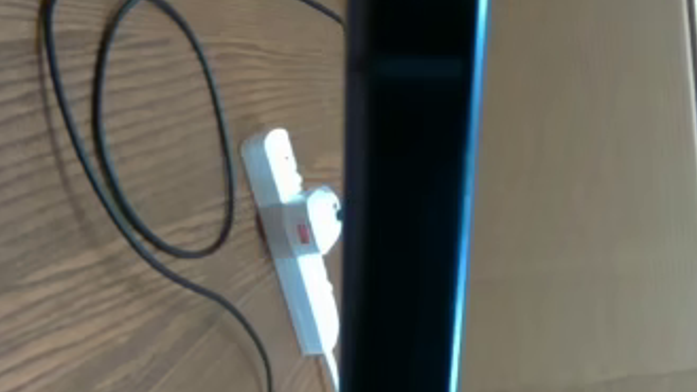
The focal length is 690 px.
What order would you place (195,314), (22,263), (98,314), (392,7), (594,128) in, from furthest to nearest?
(594,128) → (195,314) → (98,314) → (22,263) → (392,7)

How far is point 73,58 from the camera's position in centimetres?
39.1

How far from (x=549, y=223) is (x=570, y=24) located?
0.856ft

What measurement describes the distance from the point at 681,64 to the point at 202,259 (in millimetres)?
678

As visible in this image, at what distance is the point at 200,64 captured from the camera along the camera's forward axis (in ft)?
1.76

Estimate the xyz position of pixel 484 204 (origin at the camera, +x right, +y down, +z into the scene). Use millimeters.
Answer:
(191, 13, 971)

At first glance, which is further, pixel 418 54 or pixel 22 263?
pixel 22 263

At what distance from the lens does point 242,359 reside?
1.698 ft

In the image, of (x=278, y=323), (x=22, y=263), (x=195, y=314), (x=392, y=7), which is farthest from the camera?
(x=278, y=323)

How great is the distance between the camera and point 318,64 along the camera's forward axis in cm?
83.1

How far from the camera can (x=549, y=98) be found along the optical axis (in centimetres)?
92.3

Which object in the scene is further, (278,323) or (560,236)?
(560,236)

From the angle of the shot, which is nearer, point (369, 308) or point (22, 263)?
point (369, 308)

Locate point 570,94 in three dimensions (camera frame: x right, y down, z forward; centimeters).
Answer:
(29.2, -13.1, 91.5)

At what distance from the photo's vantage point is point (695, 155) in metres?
0.88

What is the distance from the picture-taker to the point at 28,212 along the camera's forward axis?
0.34m

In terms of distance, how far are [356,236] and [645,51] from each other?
3.029 ft

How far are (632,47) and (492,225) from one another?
11.40 inches

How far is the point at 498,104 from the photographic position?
0.94 meters

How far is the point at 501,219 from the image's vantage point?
96.7cm

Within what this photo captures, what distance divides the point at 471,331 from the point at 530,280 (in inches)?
4.61

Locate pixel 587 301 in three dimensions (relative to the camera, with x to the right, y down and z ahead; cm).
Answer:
(33.6, 14.9, 95.1)

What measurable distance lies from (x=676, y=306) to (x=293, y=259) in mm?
598
